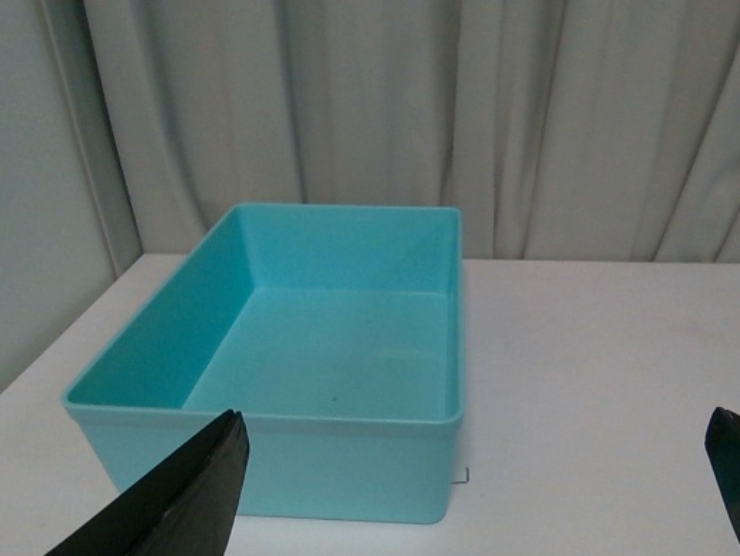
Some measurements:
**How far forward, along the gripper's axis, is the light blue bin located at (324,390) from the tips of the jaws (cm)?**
Roughly 31.4 centimetres.

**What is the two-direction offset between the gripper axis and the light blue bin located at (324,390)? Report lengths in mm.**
Go 90 millimetres left and 253 millimetres down.

